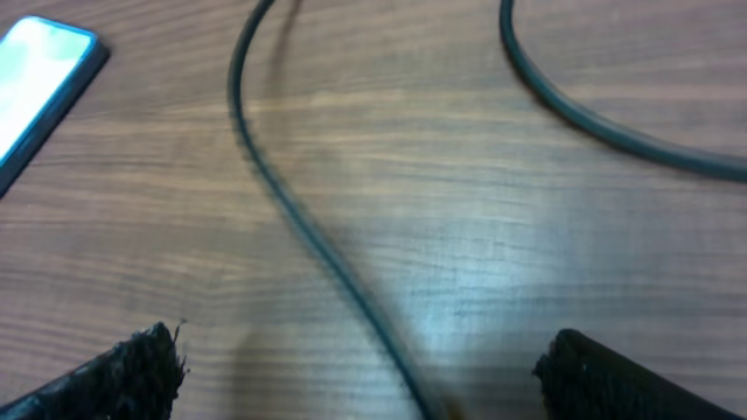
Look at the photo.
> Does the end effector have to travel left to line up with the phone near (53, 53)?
Yep
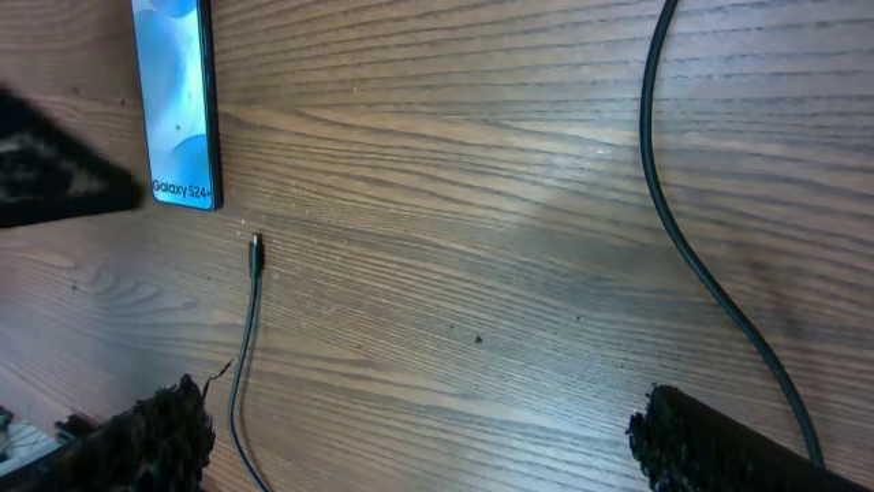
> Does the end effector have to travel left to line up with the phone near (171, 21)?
Yep
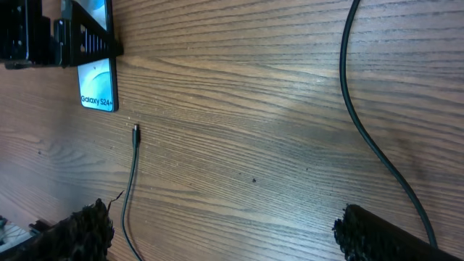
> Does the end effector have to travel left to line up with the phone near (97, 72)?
Yep
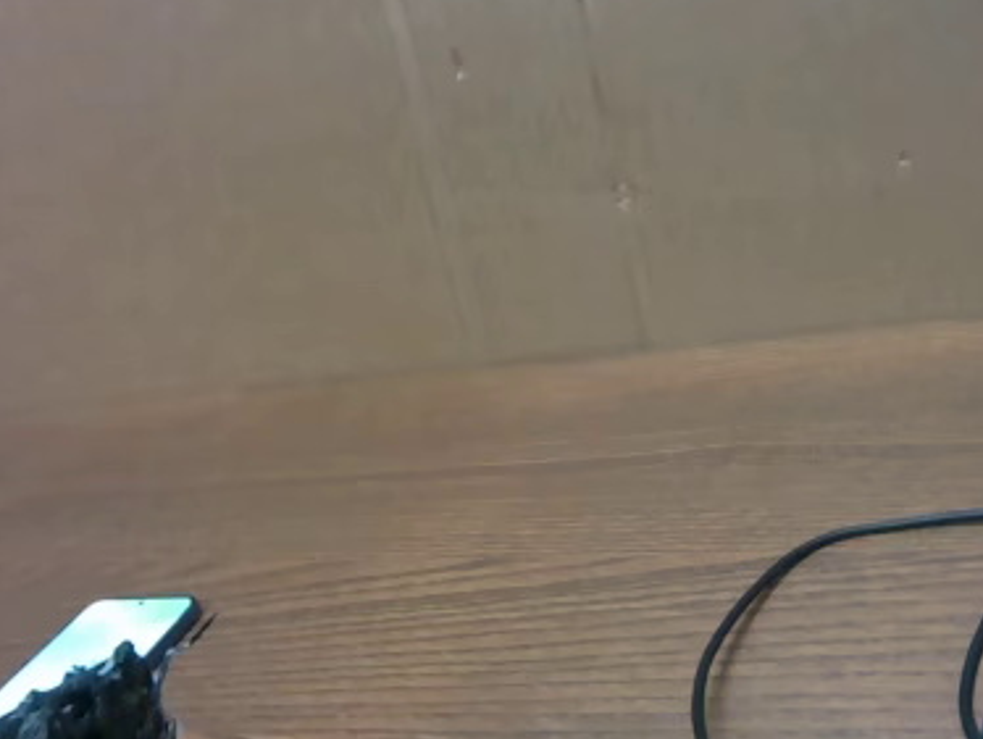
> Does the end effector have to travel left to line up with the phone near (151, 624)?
Yep
